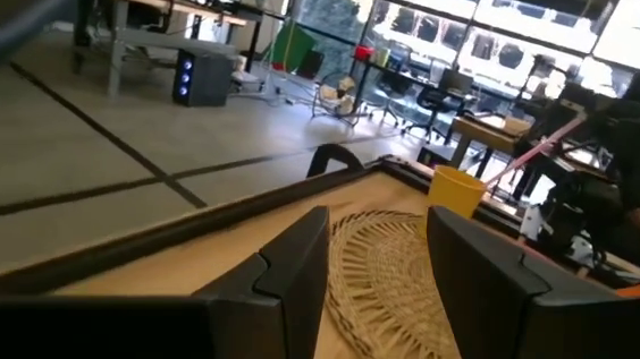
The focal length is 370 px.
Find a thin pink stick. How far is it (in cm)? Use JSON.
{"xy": [563, 130], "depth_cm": 52.4}
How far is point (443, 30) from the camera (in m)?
4.538
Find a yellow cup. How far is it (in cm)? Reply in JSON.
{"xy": [456, 190], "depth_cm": 52.0}
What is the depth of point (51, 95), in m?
2.758
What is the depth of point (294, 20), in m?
5.439
